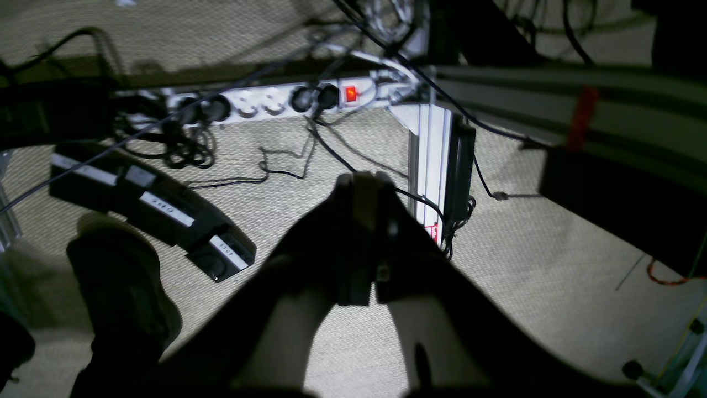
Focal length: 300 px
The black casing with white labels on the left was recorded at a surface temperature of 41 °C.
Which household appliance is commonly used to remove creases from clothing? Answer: An iron
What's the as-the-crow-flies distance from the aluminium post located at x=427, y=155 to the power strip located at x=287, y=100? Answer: 29.1 centimetres
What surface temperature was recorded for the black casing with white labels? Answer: The recorded surface temperature was 41 °C.
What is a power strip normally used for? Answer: It is normally used to supply electricity to several devices from a single wall outlet.
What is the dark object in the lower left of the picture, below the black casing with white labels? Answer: A dark shoe or boot
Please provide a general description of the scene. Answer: The photo shows a dimly lit floor area with a textured, light-coloured surface, crossed by numerous dark cables. Electrical equipment and metal framing are visible, along with dark footwear at the left. A dark gripper extends into the view from the bottom.
